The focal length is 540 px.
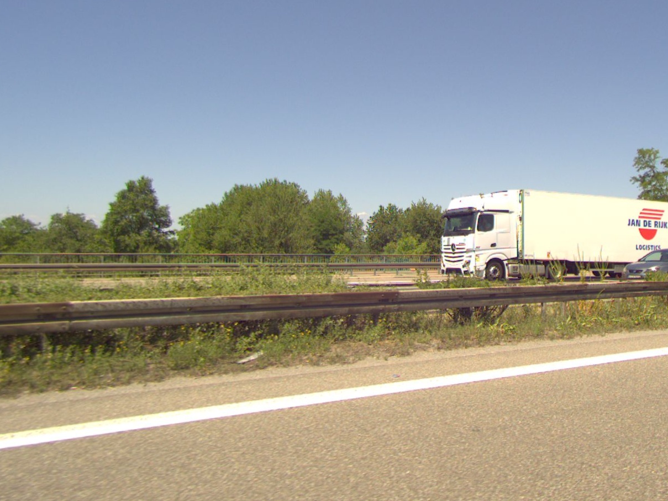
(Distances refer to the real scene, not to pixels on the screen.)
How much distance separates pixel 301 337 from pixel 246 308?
81 centimetres

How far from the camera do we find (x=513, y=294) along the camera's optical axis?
28.7 feet

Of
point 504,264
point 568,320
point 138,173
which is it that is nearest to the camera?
point 568,320

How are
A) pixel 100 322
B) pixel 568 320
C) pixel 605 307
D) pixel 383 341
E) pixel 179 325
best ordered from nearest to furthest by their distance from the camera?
pixel 100 322, pixel 179 325, pixel 383 341, pixel 568 320, pixel 605 307

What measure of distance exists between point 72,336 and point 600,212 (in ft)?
83.0

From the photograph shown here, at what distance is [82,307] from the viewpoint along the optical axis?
247 inches

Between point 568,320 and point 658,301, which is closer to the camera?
point 568,320

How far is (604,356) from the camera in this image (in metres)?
6.46

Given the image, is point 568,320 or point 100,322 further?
point 568,320

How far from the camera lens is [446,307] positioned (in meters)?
8.94

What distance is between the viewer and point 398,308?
8292 mm

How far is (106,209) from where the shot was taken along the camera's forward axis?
265ft

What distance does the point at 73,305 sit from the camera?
6140mm

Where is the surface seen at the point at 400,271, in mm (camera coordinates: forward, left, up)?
(28436, -3522, -1064)

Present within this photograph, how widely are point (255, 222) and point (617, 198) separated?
1974 inches

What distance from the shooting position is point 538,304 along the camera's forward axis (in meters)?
10.0

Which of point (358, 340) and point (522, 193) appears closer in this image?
point (358, 340)

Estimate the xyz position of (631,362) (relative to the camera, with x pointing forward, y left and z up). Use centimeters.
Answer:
(609, -354, -129)

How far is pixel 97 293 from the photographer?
6400mm

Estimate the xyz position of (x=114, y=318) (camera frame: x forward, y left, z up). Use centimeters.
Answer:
(636, 234, -70)

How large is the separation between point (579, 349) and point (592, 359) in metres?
0.56

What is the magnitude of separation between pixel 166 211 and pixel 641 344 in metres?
81.7

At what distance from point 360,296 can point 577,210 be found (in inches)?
822
